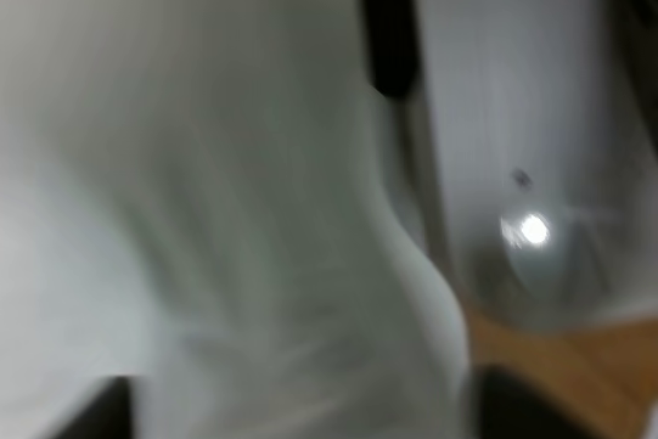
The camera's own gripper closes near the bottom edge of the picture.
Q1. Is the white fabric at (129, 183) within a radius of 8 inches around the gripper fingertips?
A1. yes

